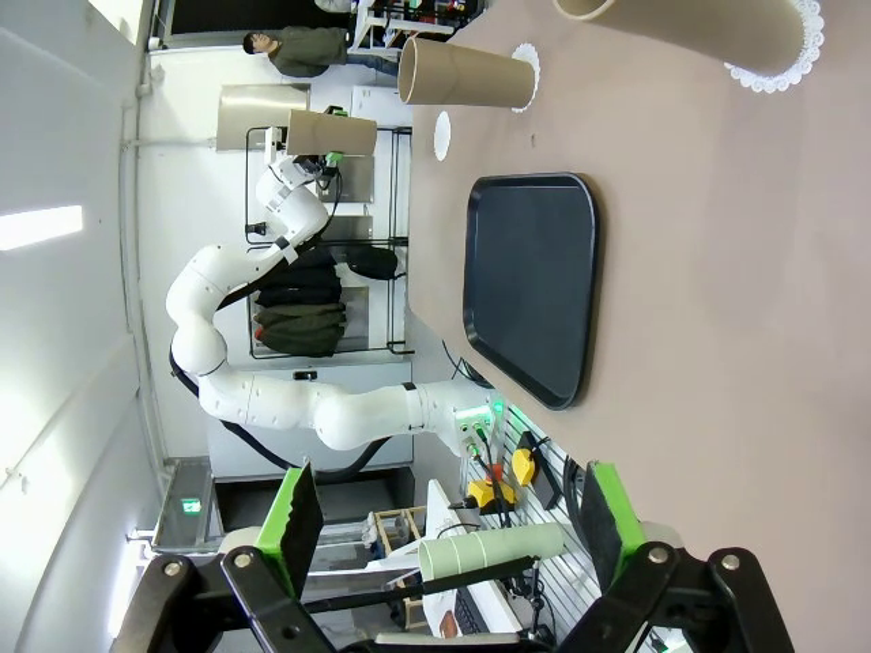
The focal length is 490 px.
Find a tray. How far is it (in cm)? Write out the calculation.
Pixel: (534, 223)
Edge pixels: (525, 388), (535, 175)
Size in the image = √((535 − 525)² + (388 − 175)²) = 213 px
Real size ≈ 26.5 cm
Distance from the camera = focal length × real size / size in the image = 490 × 26.5 / 213 = 61.0 cm
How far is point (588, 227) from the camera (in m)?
0.477
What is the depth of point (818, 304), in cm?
24.3
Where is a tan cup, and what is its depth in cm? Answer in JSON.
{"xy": [440, 74], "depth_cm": 50.4}
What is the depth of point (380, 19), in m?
2.573
